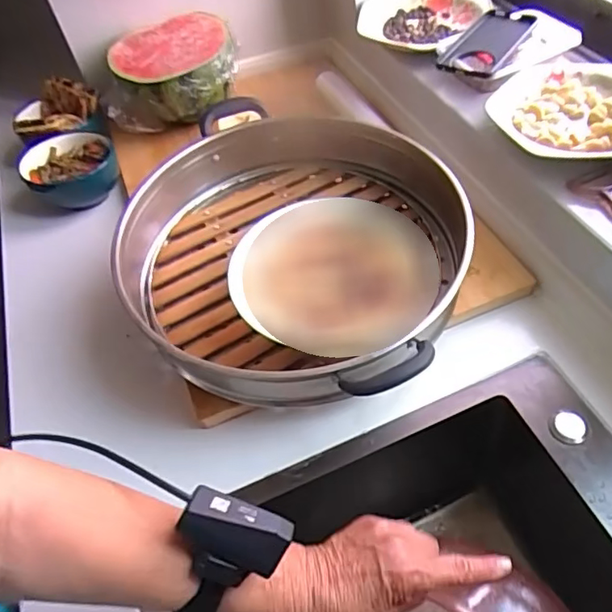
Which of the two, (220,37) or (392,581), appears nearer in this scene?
(392,581)

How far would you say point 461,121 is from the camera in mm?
731

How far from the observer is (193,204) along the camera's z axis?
0.717m

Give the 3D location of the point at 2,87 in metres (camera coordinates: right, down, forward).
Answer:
(-0.523, -0.382, 1.052)

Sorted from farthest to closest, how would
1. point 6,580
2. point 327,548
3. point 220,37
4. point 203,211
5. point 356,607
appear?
1. point 220,37
2. point 203,211
3. point 327,548
4. point 356,607
5. point 6,580

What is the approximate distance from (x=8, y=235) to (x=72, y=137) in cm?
16.3

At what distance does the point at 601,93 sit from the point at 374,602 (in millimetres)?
611

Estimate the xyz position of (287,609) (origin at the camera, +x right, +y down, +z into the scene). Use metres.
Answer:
(-0.010, 0.209, 0.380)

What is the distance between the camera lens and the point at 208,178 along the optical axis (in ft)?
2.350

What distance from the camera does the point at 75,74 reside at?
0.954 metres

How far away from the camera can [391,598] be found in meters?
0.384

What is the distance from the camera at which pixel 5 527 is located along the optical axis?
0.327m

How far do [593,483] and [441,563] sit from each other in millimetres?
178

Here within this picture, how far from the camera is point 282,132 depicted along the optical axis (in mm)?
718

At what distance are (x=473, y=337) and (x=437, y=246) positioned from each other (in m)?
0.123

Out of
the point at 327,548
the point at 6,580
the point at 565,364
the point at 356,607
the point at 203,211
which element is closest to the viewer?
the point at 6,580

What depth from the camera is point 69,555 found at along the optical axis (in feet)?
1.124

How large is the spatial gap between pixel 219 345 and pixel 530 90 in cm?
48.0

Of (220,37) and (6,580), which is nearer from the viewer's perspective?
(6,580)

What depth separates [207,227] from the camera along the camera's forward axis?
69.9cm

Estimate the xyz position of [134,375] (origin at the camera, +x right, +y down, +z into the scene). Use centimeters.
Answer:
(-19.1, 8.0, 66.0)

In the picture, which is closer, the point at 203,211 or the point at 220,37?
the point at 203,211

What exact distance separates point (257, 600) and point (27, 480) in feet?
0.533
